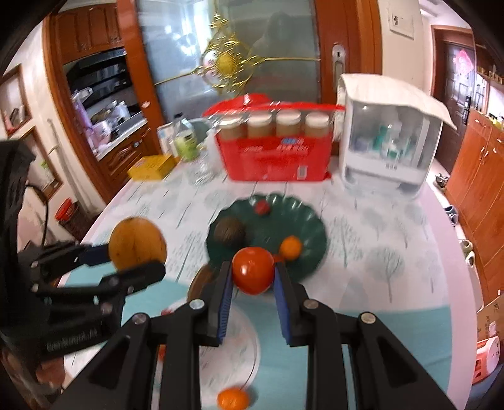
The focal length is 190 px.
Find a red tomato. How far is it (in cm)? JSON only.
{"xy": [252, 264], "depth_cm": 11.0}
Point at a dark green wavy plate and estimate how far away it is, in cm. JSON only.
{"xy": [291, 217], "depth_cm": 42.0}
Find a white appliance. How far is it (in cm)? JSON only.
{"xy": [392, 124], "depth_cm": 31.8}
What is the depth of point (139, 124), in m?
1.397
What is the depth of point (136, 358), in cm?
4.0
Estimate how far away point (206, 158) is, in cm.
55.0
